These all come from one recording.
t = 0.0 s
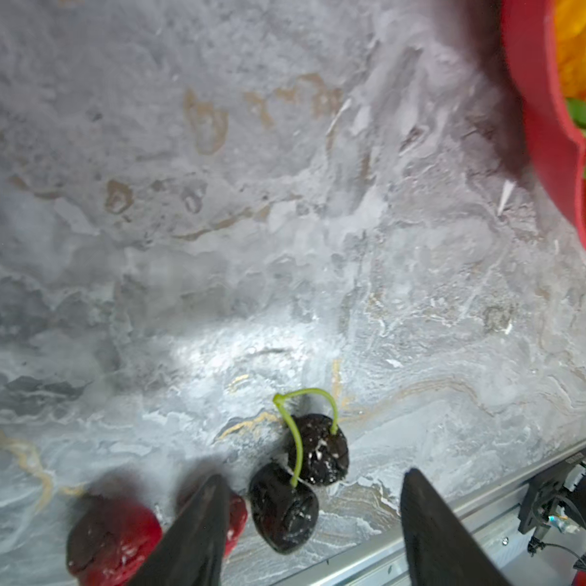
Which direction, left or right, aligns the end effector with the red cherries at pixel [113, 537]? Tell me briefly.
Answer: Left!
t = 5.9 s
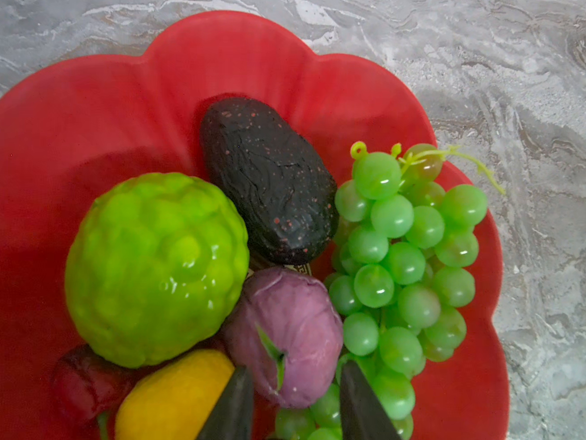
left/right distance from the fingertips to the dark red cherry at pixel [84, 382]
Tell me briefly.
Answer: Estimate: 7.8 centimetres left.
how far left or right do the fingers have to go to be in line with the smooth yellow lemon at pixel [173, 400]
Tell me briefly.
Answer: 4.4 centimetres left, approximately.
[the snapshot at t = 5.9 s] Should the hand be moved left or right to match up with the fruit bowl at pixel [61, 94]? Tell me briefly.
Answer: Going by the photo, left.
